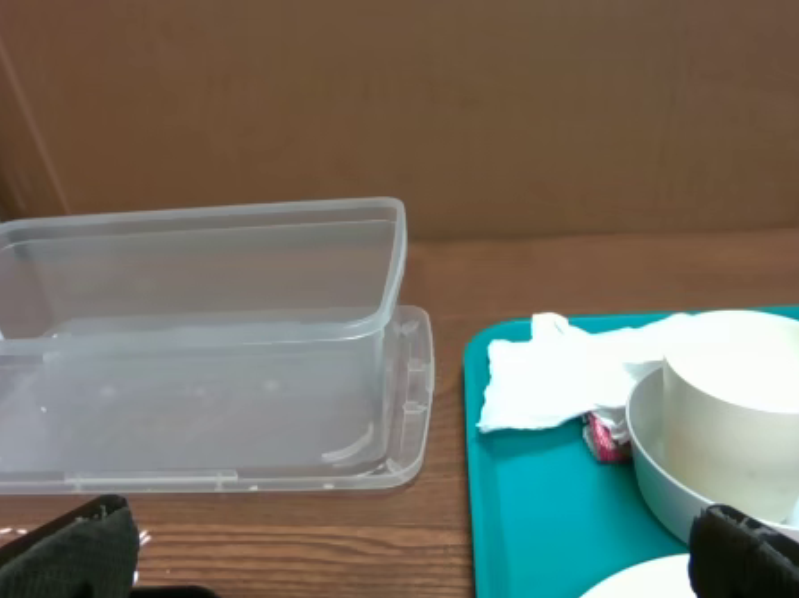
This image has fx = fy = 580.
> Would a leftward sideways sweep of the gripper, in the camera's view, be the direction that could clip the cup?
No.
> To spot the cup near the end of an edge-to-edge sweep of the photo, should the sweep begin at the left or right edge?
Left.
